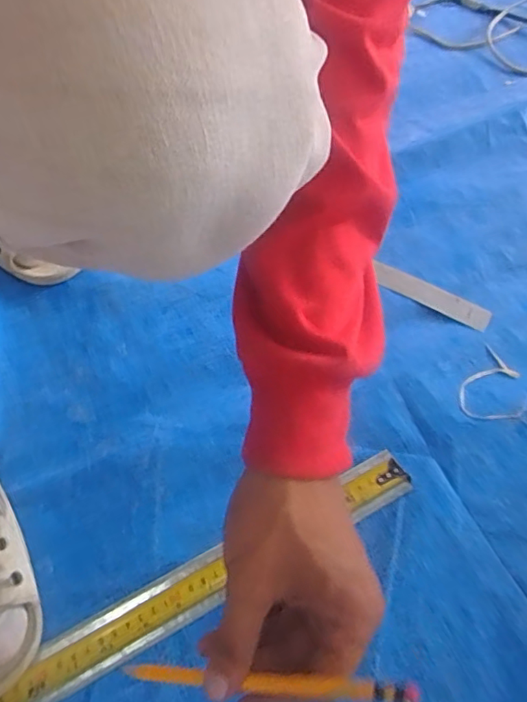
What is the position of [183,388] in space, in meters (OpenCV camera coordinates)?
(-0.072, 0.034, 0.494)

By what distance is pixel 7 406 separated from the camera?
485 mm

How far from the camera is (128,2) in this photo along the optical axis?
0.13 m

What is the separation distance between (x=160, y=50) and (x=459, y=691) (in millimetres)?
435

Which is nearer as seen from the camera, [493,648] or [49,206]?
[49,206]

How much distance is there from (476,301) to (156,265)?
41.8 centimetres

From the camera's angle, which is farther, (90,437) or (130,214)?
(90,437)

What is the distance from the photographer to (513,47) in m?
0.76

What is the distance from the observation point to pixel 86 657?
1.253 feet

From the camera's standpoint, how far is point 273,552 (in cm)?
25.0

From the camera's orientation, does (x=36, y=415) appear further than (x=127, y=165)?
Yes

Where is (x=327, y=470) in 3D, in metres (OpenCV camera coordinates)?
(0.031, 0.058, 0.266)

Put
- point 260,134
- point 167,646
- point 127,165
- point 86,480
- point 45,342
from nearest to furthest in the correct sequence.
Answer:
point 127,165, point 260,134, point 167,646, point 86,480, point 45,342

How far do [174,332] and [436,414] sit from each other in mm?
251

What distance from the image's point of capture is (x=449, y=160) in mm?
629

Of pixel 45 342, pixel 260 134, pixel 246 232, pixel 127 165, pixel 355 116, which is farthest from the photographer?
pixel 45 342

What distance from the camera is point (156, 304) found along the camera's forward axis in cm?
52.9

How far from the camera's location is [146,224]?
161 millimetres

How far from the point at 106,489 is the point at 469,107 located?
0.62m

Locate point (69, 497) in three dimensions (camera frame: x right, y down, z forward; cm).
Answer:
(-15.8, 11.9, 44.5)

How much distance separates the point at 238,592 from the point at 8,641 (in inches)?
8.56

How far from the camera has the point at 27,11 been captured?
0.14 metres

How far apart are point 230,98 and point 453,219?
493 millimetres
